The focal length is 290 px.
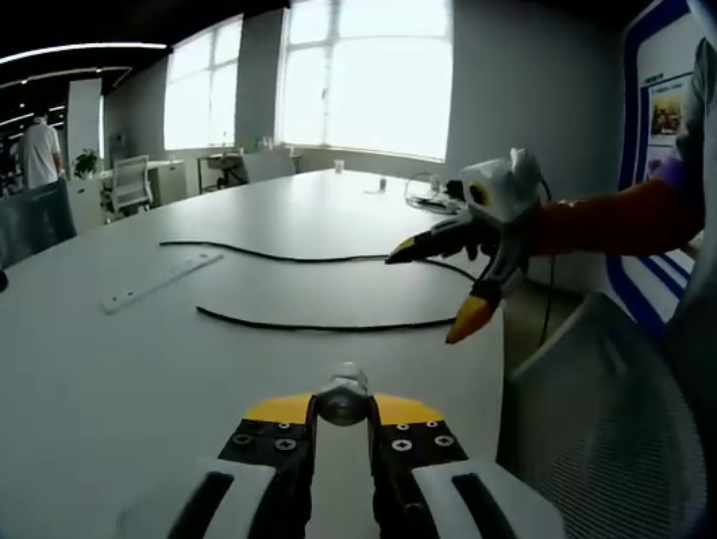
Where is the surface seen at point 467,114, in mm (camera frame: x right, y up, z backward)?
(913, 1260, -1975)

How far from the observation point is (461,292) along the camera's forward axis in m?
0.530

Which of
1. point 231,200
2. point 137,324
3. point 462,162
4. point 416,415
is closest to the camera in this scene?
point 416,415

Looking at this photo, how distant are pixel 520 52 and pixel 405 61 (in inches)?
41.67

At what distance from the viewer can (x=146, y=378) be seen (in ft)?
0.839

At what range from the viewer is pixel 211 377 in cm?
28.6

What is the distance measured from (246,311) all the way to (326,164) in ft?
8.541

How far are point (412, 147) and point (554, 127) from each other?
1.289 m

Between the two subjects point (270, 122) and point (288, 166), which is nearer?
point (288, 166)

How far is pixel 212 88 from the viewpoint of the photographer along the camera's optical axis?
3195mm

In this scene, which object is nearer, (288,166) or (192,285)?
(192,285)

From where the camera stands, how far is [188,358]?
0.995 ft

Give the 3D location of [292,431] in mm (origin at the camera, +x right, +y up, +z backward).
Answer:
(-21, -52, -80)

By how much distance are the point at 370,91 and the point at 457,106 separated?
85.2 centimetres

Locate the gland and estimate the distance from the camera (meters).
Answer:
(340,393), 0.112 meters

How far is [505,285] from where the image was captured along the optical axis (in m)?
0.231

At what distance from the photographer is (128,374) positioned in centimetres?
25.2

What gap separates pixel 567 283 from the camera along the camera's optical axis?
2090 mm
